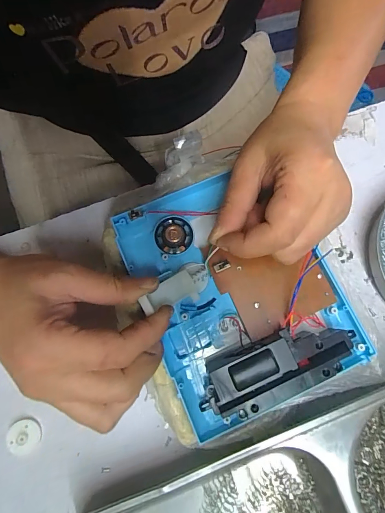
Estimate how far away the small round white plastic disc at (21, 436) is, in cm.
23.6
